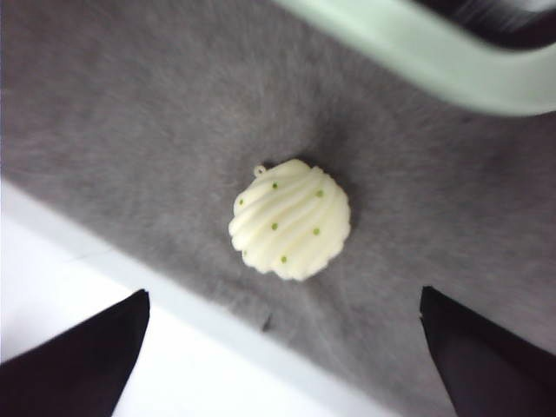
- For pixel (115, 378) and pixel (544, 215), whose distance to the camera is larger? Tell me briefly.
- Probably pixel (544, 215).
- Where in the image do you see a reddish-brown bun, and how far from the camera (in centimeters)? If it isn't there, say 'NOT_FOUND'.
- NOT_FOUND
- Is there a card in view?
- No
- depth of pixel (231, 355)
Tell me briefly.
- About 21.3 cm from the camera.
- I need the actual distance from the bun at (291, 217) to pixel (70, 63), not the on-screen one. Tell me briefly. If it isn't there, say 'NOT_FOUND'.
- 13.9 cm or so.
